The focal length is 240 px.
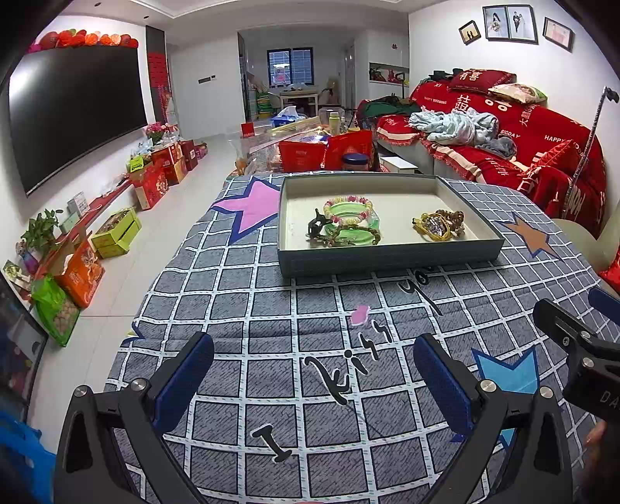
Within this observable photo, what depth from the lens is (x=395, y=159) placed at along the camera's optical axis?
1.728 metres

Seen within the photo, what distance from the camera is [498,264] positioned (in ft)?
0.838

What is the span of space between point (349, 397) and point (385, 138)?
2.429 meters

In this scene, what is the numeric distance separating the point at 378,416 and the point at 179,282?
0.828 feet

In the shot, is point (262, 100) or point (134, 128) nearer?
point (134, 128)

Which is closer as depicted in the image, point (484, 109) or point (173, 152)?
point (484, 109)

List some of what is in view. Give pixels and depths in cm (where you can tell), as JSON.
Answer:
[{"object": "dark beaded bracelet", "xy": [355, 237]}, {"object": "shallow grey-green tray", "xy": [388, 258], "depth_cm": 24.4}, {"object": "red-covered sofa", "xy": [523, 147]}]

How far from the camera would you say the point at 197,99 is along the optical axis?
334.3 cm

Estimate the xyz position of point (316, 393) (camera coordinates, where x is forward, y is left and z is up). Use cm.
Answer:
(16.1, -0.3, -9.5)

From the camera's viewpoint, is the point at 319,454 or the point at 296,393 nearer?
the point at 319,454

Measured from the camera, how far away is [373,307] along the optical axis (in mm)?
220

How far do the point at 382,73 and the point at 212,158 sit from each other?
352.2 centimetres

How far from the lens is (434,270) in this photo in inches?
9.97

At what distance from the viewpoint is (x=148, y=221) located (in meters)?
1.572

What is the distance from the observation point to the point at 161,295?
9.37 inches

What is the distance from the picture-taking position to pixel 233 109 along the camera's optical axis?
3.704 m

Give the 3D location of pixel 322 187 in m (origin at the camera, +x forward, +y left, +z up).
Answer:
(0.397, -0.017, 0.135)

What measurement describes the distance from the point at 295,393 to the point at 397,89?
5.066 meters
